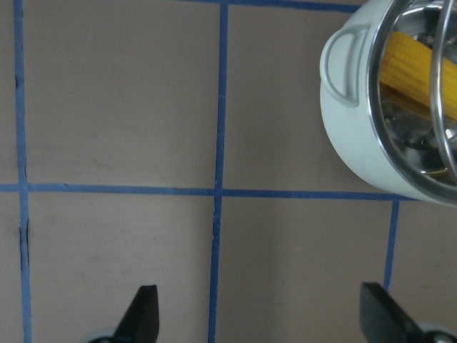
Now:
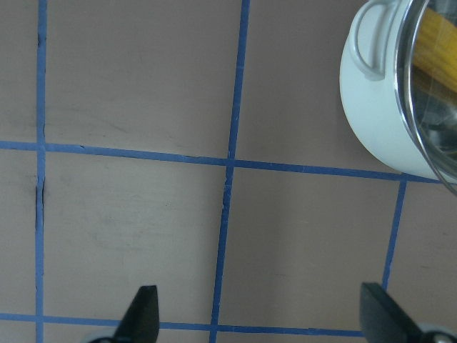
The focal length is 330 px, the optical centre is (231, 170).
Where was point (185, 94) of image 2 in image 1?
[168, 126]
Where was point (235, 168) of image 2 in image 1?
[223, 197]
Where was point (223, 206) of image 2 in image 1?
[213, 237]
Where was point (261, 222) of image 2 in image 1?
[253, 251]
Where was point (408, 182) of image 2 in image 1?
[400, 202]
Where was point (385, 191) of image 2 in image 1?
[378, 212]
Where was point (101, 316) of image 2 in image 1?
out of view
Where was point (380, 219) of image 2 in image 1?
[375, 240]
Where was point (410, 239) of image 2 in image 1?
[407, 259]
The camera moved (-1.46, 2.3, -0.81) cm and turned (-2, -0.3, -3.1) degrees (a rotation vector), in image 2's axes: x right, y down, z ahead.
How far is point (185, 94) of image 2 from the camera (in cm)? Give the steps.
Match in image 1: (168, 126)
Lens distortion: small
Without the rotation = (168, 126) rotated by (2, 0.3, 3.1) degrees = (172, 111)
Disparity in y = 111 - 94 = 17 px
Pixels from centre = 111 - 170 = -59 px
Depth = (focal length × move down - pixels from centre × move ahead) / disparity = (330 × 2.3 - (-59) × (-0.81)) / 17 = (759 - 47.79) / 17 = 711.21 / 17 = 41.8 cm
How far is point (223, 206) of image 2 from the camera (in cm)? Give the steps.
Match in image 1: (213, 237)
Lens distortion: small
Without the rotation = (213, 237) rotated by (2, 0.3, 3.1) degrees = (212, 224)
Disparity in y = 224 - 206 = 18 px
Pixels from centre = 224 - 170 = 54 px
Depth = (focal length × move down - pixels from centre × move ahead) / disparity = (330 × 2.3 - 54 × (-0.81)) / 18 = (759 - (-43.74)) / 18 = 802.74 / 18 = 44.6 cm
